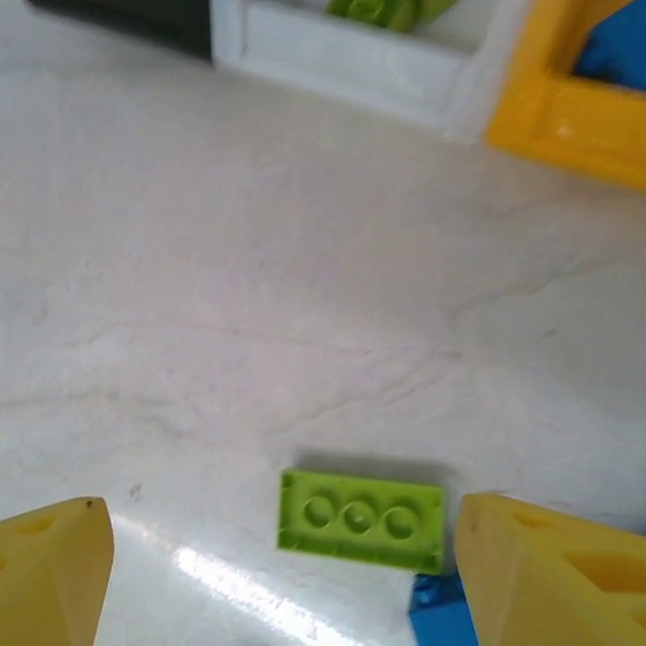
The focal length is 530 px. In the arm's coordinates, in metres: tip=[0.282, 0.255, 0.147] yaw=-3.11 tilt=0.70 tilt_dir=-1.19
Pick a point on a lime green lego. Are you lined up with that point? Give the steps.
Lime green lego: pixel (361, 518)
Where the gripper would land if it went straight down: (369, 467)
Error right in the picture ≈ -0.003 m
Error up in the picture ≈ -0.019 m
Picture right, in the arm's axes = (cos(yaw), sin(yaw)) = (cos(-3.11), sin(-3.11)) = (-1.000, -0.032)
Picture up, in the arm's axes = (-sin(yaw), cos(yaw)) = (0.032, -1.000)
Move = error right · picture right + error up · picture up = -0.003 · (-1.000, -0.032) + (-0.019) · (0.032, -1.000) = (0.002, 0.019) m
New position = tip + move = (0.282, 0.255) + (0.002, 0.019) = (0.284, 0.274) m
Distance to move = √(0.002² + 0.019²) = 0.019 m
Lined up (within 0.02 m)? 0.019 < 0.02, so yes
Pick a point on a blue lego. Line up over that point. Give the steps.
Blue lego: pixel (448, 613)
Where the gripper would land if it went straight down: (369, 467)
Error right in the picture ≈ 0.028 m
Error up in the picture ≈ -0.044 m
Picture right, in the arm's axes = (cos(yaw), sin(yaw)) = (cos(-3.11), sin(-3.11)) = (-1.000, -0.032)
Picture up, in the arm's axes = (-sin(yaw), cos(yaw)) = (0.032, -1.000)
Move = error right · picture right + error up · picture up = 0.028 · (-1.000, -0.032) + (-0.044) · (0.032, -1.000) = (-0.029, 0.043) m
New position = tip + move = (0.282, 0.255) + (-0.029, 0.043) = (0.253, 0.298) m
Distance to move = √((-0.029)² + 0.043²) = 0.052 m
Lined up before the move (within 0.02 m)? 0.052 ≥ 0.02, so no
